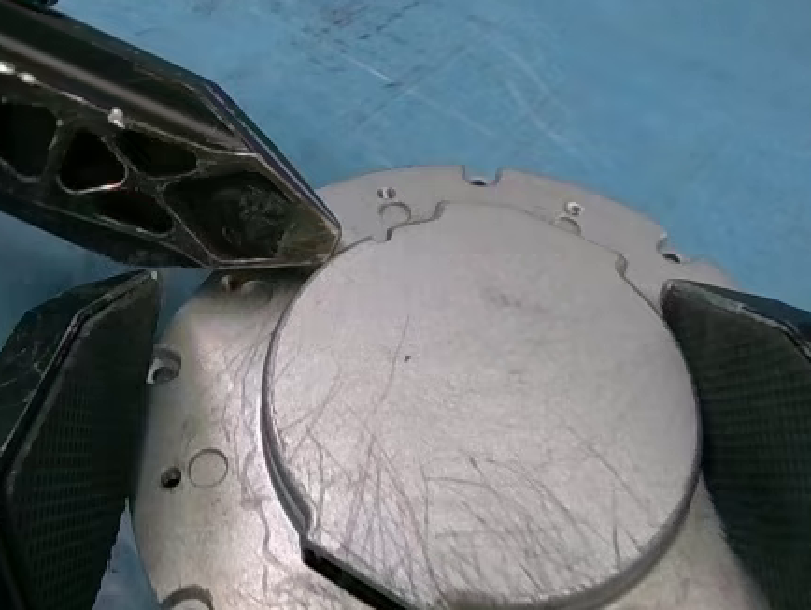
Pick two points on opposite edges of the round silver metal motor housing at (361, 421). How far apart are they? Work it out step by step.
Physical size ~ 6.4 cm
Edge pixels: (150, 421), (697, 421)
Size in pixels = 697 - 150 = 547 px
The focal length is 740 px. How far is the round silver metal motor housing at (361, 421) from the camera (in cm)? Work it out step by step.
Depth = focal length * physical size / size in pixels = 740 * 6.4 / 547 = 8.7 cm
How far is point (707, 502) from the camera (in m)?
0.082
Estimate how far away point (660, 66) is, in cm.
21.7
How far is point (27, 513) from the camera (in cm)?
6.1
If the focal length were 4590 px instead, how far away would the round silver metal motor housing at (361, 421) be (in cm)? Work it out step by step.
Depth = focal length * physical size / size in pixels = 4590 * 6.4 / 547 = 53.7 cm
